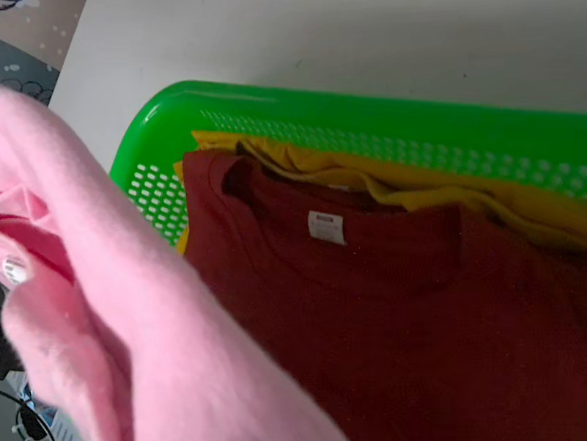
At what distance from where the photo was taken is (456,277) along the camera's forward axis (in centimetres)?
29.5

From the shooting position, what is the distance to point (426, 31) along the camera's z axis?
1.295 feet

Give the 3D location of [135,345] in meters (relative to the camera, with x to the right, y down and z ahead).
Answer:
(-0.030, 0.023, 0.091)

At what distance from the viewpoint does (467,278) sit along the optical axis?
288 mm

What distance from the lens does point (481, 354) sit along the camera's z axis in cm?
28.6

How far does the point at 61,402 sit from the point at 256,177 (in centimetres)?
27.4

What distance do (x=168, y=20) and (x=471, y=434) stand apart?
480 mm

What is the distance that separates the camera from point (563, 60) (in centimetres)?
35.0

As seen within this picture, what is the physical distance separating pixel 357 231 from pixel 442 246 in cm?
5.2

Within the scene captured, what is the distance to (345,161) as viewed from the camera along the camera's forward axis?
1.096 ft

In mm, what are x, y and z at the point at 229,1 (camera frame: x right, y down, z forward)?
(-69, -214, 513)

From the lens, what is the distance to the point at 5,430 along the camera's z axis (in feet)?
1.741

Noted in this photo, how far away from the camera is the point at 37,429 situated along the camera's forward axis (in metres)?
0.494

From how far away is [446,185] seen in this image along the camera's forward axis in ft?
0.982

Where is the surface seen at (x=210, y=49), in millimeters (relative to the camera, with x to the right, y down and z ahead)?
(-88, -167, 510)

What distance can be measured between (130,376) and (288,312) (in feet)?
0.852

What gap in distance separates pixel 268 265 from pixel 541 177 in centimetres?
16.6

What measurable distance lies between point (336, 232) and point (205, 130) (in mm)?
128
